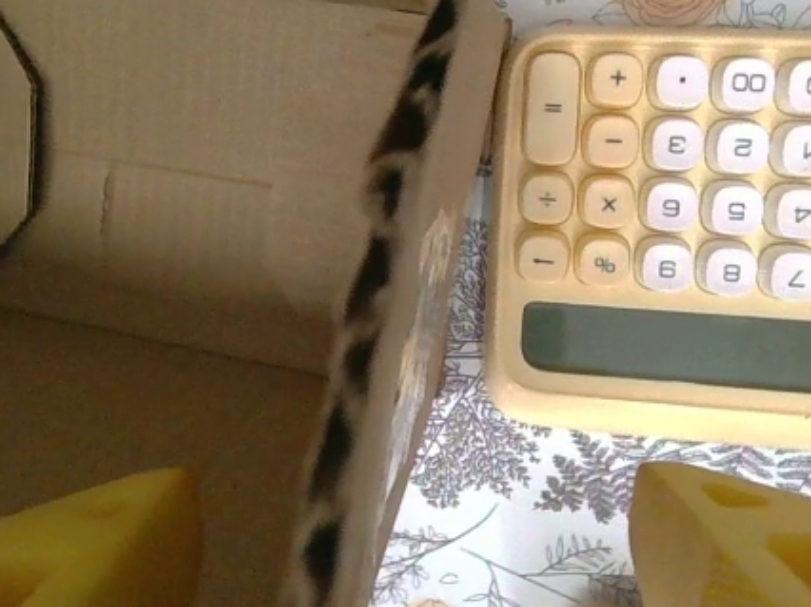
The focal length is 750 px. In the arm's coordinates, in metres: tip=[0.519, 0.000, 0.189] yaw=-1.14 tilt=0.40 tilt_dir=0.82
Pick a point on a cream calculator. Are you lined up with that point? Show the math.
Cream calculator: pixel (709, 227)
Spot straight below the gripper: (483, 289)
Offset right in the image: about 0.069 m
Offset up in the image: about 0.021 m
Image right, in the arm's axes = (cos(yaw), sin(yaw)) = (cos(-1.14), sin(-1.14)) = (0.418, -0.909)
Image up, in the arm's axes = (-sin(yaw), cos(yaw)) = (0.909, 0.418)
Move = offset right * image right + offset up * image up = 0.069 * (0.418, -0.909) + 0.021 * (0.909, 0.418) = (0.048, -0.054) m
New position = tip + move = (0.519, 0.000) + (0.048, -0.054) = (0.567, -0.054) m
Length of the move = sqrt(0.048^2 + (-0.054)^2) = 0.072 m
Lined up (within 0.02 m)? 0.072 >= 0.02, so no
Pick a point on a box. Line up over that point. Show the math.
Box: pixel (77, 200)
Spot straight below the gripper: (483, 289)
Offset right in the image: about -0.152 m
Offset up in the image: about 0.030 m
Image right, in the arm's axes = (cos(yaw), sin(yaw)) = (cos(-1.14), sin(-1.14)) = (0.418, -0.909)
Image up, in the arm's axes = (-sin(yaw), cos(yaw)) = (0.909, 0.418)
Move = offset right * image right + offset up * image up = -0.152 * (0.418, -0.909) + 0.030 * (0.909, 0.418) = (-0.036, 0.151) m
New position = tip + move = (0.519, 0.000) + (-0.036, 0.151) = (0.483, 0.151) m
Length of the move = sqrt((-0.036)^2 + 0.151^2) = 0.155 m
Lined up before moving (within 0.02 m)? 0.155 >= 0.02, so no
